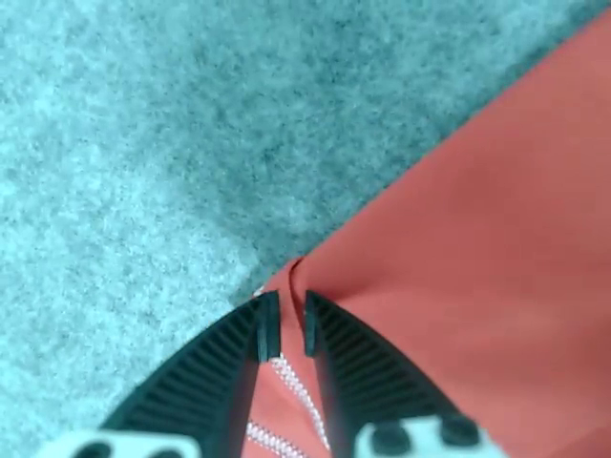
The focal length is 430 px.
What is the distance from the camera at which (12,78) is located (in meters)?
0.133

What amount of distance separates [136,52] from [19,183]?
60 mm

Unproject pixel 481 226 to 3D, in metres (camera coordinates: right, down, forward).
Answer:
(0.049, -0.001, 0.119)

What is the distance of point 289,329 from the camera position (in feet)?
0.432

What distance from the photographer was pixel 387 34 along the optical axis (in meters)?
0.120

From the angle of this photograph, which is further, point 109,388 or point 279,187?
point 109,388

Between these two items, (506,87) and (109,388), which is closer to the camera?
(506,87)

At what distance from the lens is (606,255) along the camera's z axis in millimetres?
117

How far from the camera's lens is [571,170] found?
11.2 cm

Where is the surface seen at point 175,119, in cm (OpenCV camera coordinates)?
(-3.9, -3.4, 13.2)

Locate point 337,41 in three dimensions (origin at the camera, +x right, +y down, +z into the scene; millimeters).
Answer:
(9, -53, 122)

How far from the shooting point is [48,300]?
0.505 feet

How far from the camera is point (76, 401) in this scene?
0.541 ft

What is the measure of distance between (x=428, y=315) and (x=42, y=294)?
0.132 metres

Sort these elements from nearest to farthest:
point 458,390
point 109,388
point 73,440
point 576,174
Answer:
point 73,440 < point 576,174 < point 458,390 < point 109,388

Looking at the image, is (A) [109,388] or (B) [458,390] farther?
(A) [109,388]

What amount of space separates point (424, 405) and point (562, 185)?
0.070 m

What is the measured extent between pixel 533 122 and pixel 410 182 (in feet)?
0.110

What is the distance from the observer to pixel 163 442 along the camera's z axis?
7.3cm

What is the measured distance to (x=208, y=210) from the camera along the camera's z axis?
5.47 inches

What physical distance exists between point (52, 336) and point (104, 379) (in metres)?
0.024

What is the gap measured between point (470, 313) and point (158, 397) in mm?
88

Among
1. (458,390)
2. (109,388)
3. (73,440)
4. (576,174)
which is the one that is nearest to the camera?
(73,440)
